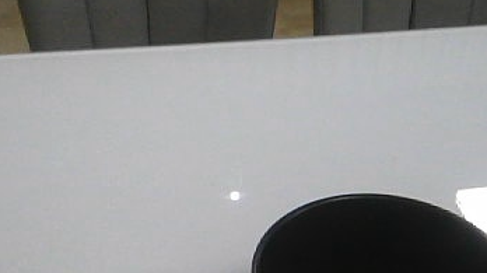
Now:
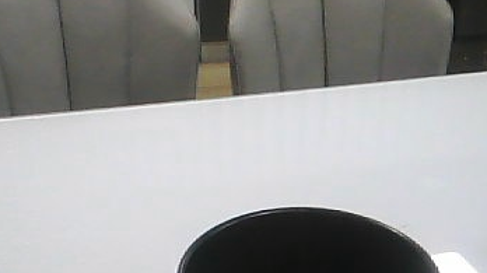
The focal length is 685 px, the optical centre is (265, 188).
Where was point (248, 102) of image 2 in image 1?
[327, 45]
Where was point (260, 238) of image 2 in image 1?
[336, 222]
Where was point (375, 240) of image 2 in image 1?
[456, 237]
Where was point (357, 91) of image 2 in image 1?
[446, 35]
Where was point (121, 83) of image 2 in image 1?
[199, 3]
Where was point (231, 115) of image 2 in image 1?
[311, 58]
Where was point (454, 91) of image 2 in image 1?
out of view
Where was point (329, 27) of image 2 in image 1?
out of view
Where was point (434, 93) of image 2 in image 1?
out of view
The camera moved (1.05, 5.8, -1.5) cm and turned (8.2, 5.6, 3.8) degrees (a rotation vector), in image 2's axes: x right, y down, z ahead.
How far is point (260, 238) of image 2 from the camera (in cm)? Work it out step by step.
In image 1: (336, 222)
Lens distortion: small
Corrected for the turn = (336, 222) rotated by (-8.2, -5.6, -3.8) degrees = (275, 319)
Disparity in y = 319 - 238 = 81 px
Pixels from centre = 319 - 188 = 131 px
Depth = (focal length · move down - pixels from centre · move ahead) / disparity = (685 · 5.8 - 131 · (-1.5)) / 81 = (3973 - (-196.5)) / 81 = 4169.5 / 81 = 51.5 cm
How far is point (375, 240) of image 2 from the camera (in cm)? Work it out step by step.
In image 1: (456, 237)
Lens distortion: small
Corrected for the turn = (456, 237) rotated by (-8.2, -5.6, -3.8) degrees = (394, 324)
Disparity in y = 324 - 240 = 84 px
Pixels from centre = 324 - 188 = 136 px
Depth = (focal length · move down - pixels from centre · move ahead) / disparity = (685 · 5.8 - 136 · (-1.5)) / 84 = (3973 - (-204)) / 84 = 4177 / 84 = 49.7 cm
